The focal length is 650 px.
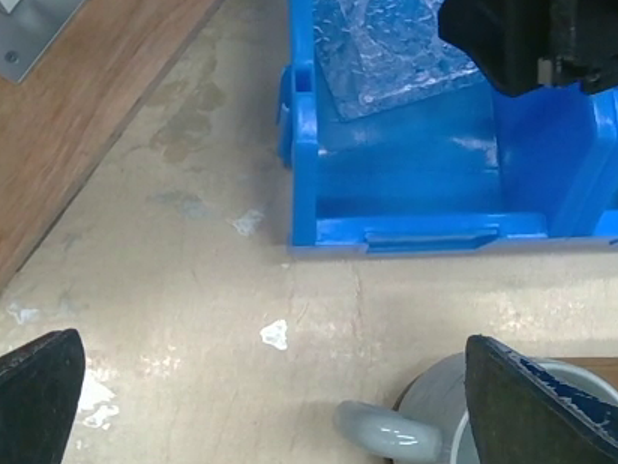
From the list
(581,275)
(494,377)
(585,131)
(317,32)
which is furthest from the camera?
(581,275)

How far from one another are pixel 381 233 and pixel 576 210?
102 millimetres

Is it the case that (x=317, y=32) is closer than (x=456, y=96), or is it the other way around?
(x=317, y=32)

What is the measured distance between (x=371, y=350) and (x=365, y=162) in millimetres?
116

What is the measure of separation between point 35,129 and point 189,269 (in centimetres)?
12.3

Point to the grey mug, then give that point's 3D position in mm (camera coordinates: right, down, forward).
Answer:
[411,439], at (44, 88, 273)

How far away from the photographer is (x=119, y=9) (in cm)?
40.0

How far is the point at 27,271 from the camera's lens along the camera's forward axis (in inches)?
14.87

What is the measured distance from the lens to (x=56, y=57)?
0.390 metres

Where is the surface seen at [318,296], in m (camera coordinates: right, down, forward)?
(0.006, 0.039, 0.390)

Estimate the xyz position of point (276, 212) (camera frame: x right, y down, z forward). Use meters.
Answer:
(-0.020, -0.012, 0.398)

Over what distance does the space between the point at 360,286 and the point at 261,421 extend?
0.099 m

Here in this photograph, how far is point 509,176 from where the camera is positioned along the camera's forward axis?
1.313ft

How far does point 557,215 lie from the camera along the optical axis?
34.1 centimetres

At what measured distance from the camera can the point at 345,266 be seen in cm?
39.5

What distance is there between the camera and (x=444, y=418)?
0.282 metres

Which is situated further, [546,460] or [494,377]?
[494,377]

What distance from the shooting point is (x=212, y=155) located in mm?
401
